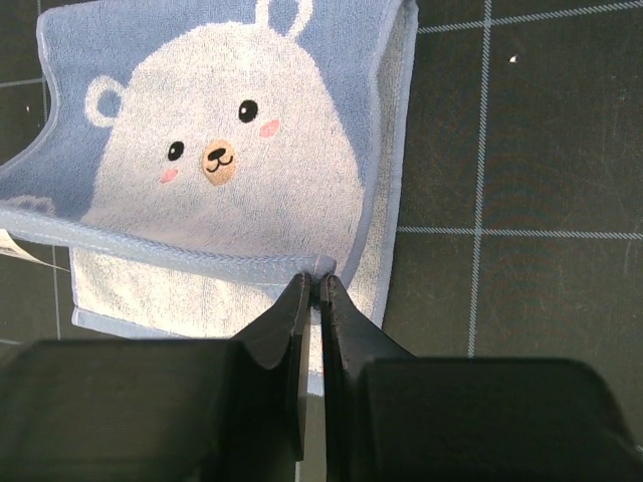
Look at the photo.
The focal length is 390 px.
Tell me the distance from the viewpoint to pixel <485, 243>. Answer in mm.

It's about 212 millimeters away.

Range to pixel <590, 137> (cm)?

19.2 centimeters from the camera.

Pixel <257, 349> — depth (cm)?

That's 7.8 centimeters.

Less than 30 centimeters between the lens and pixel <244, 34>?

yes

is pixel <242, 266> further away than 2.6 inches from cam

yes

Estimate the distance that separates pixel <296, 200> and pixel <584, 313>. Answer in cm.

Estimated: 16.4 centimeters.

